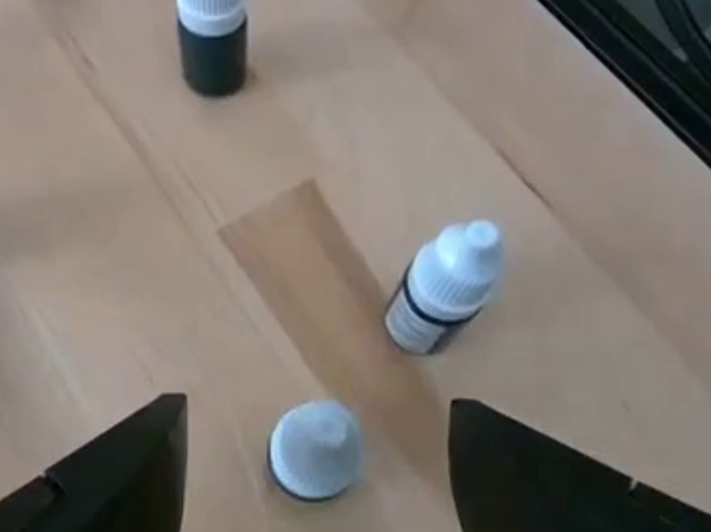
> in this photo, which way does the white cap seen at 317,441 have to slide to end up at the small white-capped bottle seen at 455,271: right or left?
right
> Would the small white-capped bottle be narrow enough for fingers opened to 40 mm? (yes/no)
yes
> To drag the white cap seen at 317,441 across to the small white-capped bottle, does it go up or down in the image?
up
